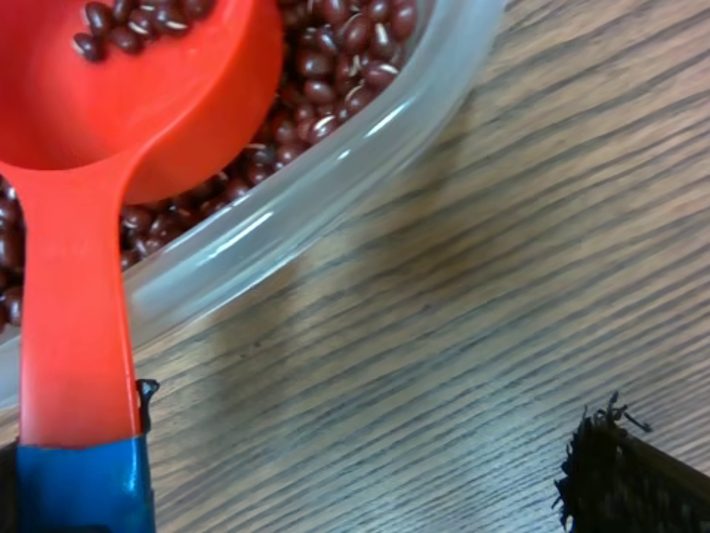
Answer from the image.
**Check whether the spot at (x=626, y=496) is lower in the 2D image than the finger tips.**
yes

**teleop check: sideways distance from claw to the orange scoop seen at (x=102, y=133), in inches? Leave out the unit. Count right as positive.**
-2.1

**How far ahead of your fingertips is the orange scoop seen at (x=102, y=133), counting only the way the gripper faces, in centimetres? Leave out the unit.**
4.0

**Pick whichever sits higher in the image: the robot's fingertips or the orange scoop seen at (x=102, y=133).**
the orange scoop seen at (x=102, y=133)

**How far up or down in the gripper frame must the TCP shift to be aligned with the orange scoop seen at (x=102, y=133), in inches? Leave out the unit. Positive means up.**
2.1

